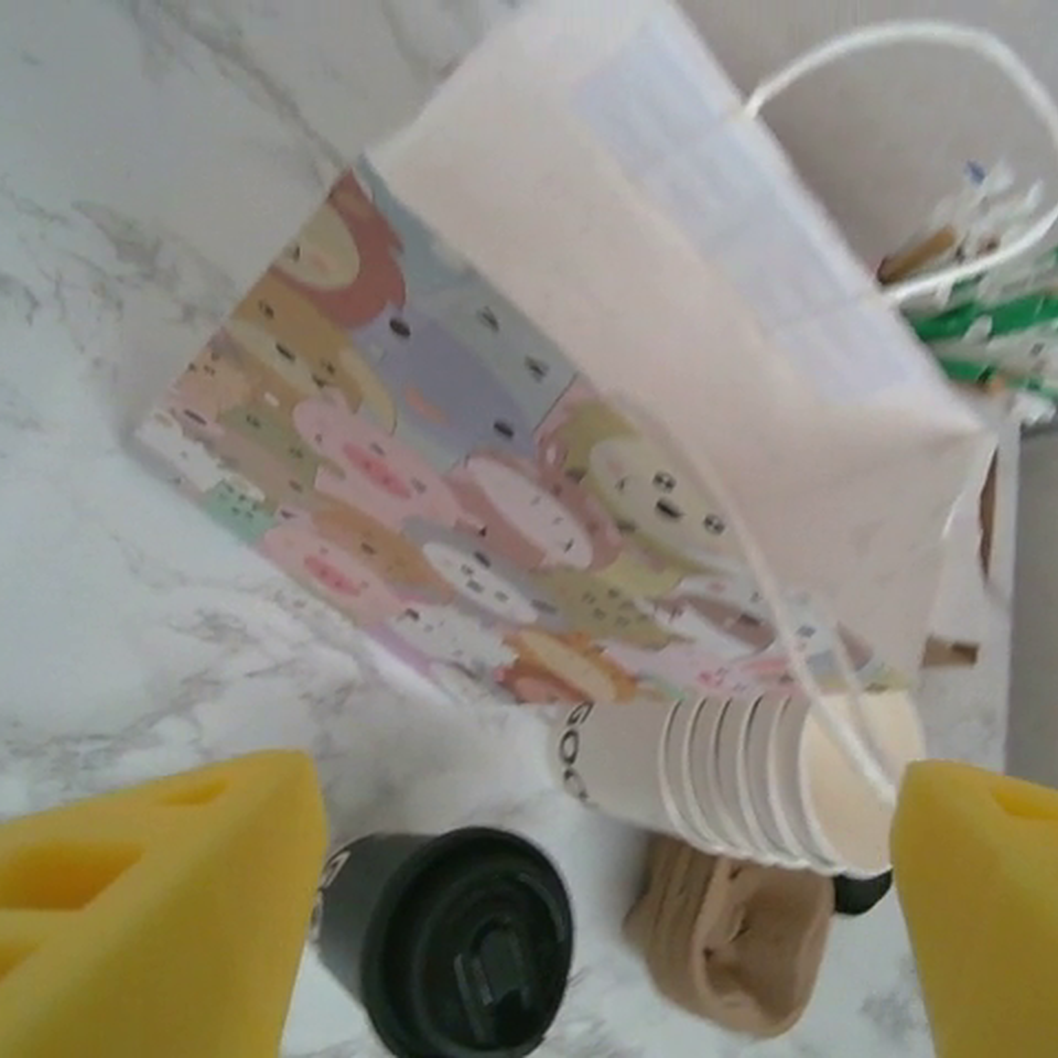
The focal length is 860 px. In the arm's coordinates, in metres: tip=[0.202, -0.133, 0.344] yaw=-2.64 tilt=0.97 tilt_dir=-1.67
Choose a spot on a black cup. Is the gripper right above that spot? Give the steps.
Black cup: at (446, 931)
Spot straight below the gripper: (83, 740)
Error right in the picture ≈ 0.105 m
Error up in the picture ≈ -0.064 m
Picture right, in the arm's axes = (cos(yaw), sin(yaw)) = (cos(-2.64), sin(-2.64)) = (-0.877, -0.481)
Picture up, in the arm's axes = (-sin(yaw), cos(yaw)) = (0.481, -0.877)
Move = error right * picture right + error up * picture up = 0.105 * (-0.877, -0.481) + (-0.064) * (0.481, -0.877) = (-0.123, 0.006) m
Target = tip + move = (0.202, -0.133) + (-0.123, 0.006) = (0.079, -0.127) m
Distance to move = sqrt((-0.123)^2 + 0.006^2) = 0.123 m
Lined up (within 0.02 m)? 0.123 >= 0.02, so no
